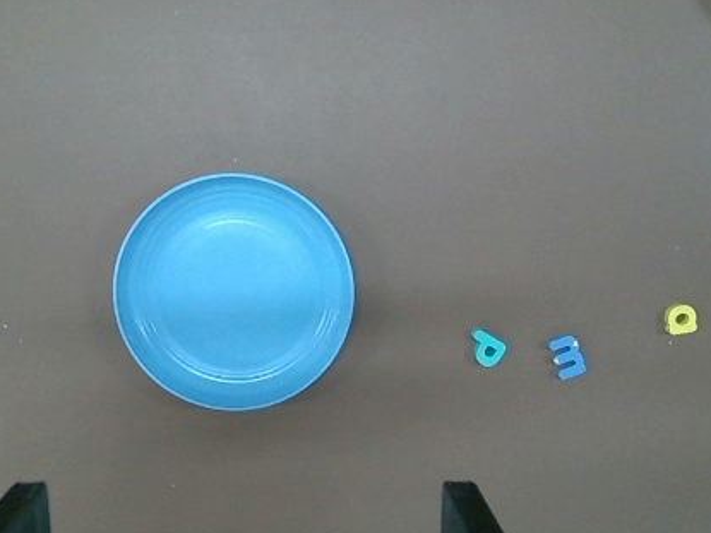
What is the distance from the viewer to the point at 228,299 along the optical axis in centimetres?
55.8

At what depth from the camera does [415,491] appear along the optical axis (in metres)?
0.602

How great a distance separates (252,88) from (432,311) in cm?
24.2

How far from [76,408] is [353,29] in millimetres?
401

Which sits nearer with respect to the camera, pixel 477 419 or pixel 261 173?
pixel 261 173

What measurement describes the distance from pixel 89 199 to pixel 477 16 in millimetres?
356

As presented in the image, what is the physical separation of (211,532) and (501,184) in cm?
39.7

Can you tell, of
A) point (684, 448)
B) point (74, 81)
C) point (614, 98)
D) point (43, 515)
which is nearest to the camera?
point (43, 515)

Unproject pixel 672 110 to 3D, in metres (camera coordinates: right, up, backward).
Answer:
(0.263, 0.131, -0.576)

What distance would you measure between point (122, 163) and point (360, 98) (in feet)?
0.676

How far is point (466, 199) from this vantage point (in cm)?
57.0

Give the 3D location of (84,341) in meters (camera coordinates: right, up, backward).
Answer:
(-0.234, -0.066, -0.556)

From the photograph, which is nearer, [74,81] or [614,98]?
[74,81]

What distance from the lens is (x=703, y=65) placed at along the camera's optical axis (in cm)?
57.3

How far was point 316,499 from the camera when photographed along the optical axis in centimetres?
59.4

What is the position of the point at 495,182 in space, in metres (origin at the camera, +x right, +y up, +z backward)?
(0.117, 0.071, -0.570)

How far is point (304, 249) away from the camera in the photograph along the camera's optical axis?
55.6cm

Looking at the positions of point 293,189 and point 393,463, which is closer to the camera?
point 293,189

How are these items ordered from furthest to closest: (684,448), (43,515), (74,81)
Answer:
(684,448)
(74,81)
(43,515)

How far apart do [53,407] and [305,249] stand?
10.28 inches

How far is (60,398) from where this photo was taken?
561 millimetres

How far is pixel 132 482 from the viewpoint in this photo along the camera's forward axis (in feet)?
1.893

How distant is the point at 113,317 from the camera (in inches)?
21.88
